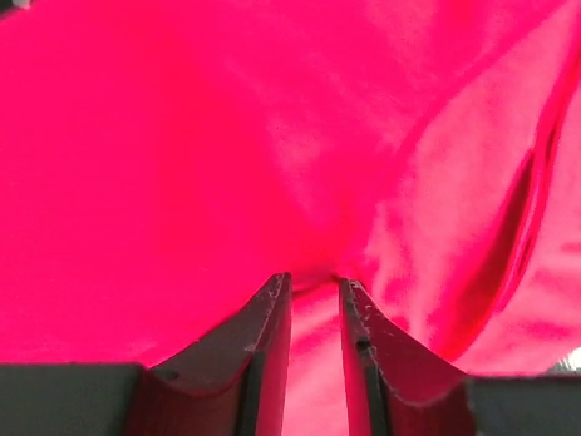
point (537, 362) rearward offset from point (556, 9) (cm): 7.2
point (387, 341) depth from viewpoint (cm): 9.0
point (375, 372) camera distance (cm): 7.5
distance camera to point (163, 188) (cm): 14.5
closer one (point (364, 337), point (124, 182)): point (364, 337)
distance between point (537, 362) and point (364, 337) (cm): 15.5
